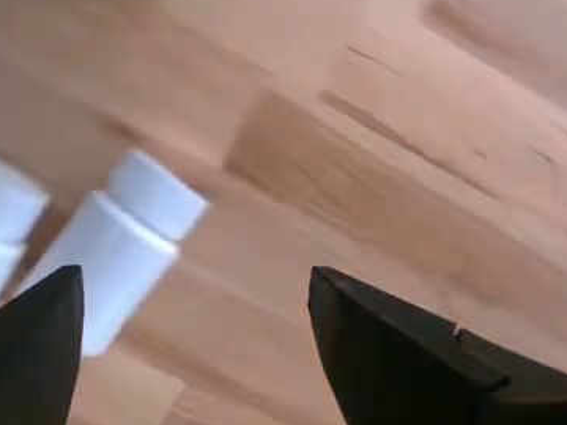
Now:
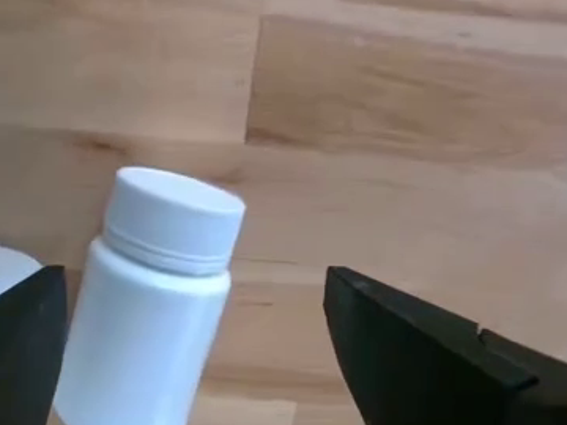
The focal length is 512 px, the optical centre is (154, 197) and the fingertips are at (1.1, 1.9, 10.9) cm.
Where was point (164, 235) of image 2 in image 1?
[151, 200]
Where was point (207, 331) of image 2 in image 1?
[151, 278]
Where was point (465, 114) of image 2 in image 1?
[376, 210]
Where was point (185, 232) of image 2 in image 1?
[165, 203]
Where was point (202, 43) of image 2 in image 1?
[219, 89]
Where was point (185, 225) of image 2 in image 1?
[167, 198]
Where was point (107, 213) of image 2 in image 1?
[112, 174]
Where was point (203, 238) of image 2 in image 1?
[175, 212]
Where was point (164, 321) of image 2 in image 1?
[128, 257]
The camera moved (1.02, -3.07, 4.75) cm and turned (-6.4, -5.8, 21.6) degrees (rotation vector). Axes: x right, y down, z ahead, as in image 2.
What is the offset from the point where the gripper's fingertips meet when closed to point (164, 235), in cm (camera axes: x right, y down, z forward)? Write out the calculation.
Match in image 1: (151, 200)
Lens distortion: small
With the camera's turn undone = (151, 200) rotated by (6.4, 5.8, -21.6) degrees = (193, 135)
Shift in y = 135 − 235 = -100 px
Pixels from centre = 135 − 197 = -62 px
Depth = (focal length × move down − pixels from centre × move ahead) / shift = (512 × (-3.07) − (-62) × 4.75) / (-100) = (-1571.84 − (-294.5)) / (-100) = -1277.34 / (-100) = 12.8 cm
Right of the camera = (x − centre x) × depth / focal length = (164 − 154) × 12.8 / 512 = 0.2 cm
Down from the camera = (y − centre y) × depth / focal length = (235 − 197) × 12.8 / 512 = 1.0 cm
Offset = (right, down, depth) − fingertips = (0.2, 1.0, 12.8) − (1.1, 1.9, 10.9) = (-0.9, -0.9, 1.9) cm
Would the fingertips close on that exact spot? no
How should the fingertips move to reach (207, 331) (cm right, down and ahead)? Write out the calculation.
Match in image 1: (151, 278)
Lens distortion: small
With the camera's turn undone = (151, 278) rotated by (6.4, 5.8, -21.6) degrees = (221, 208)
Shift in y = 208 − 331 = -123 px
Pixels from centre = 208 − 197 = 11 px
Depth = (focal length × move down − pixels from centre × move ahead) / shift = (512 × (-3.07) − 11 × 4.75) / (-123) = (-1571.84 − 52.25) / (-123) = -1624.09 / (-123) = 13.2 cm
Right of the camera = (x − centre x) × depth / focal length = (207 − 154) × 13.2 / 512 = 1.4 cm
Down from the camera = (y − centre y) × depth / focal length = (331 − 197) × 13.2 / 512 = 3.5 cm
Offset = (right, down, depth) − fingertips = (1.4, 3.5, 13.2) − (1.1, 1.9, 10.9) = (0.3, 1.6, 2.3) cm
Would the fingertips close on that exact spot? no
